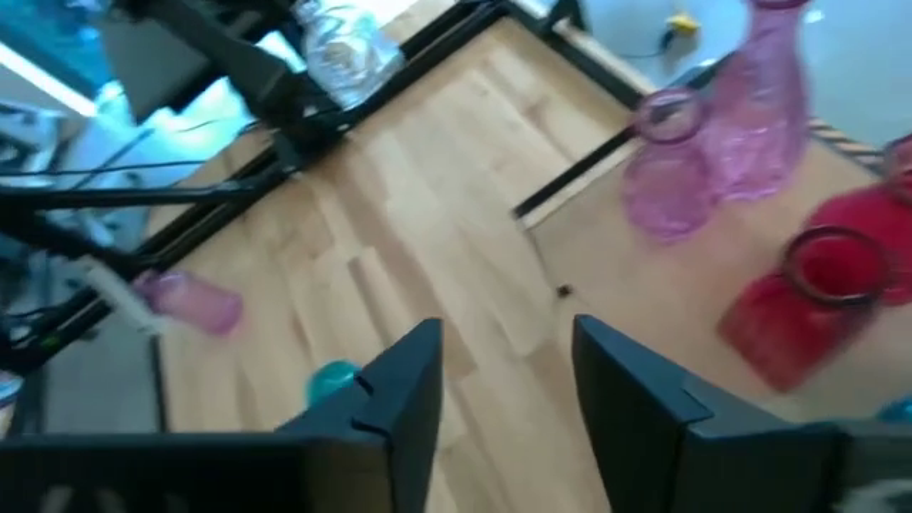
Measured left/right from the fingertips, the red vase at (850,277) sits 5.7 in to the right.
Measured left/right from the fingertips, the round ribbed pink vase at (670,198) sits 4.6 in to the right.
